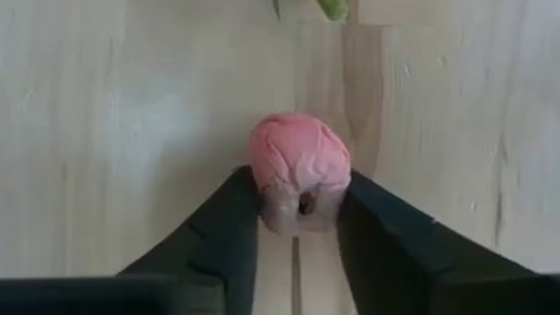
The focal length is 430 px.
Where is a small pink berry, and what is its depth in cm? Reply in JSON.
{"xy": [298, 156], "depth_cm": 9.1}
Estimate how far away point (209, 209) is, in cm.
8.0
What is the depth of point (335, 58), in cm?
11.4
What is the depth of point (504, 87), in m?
0.117
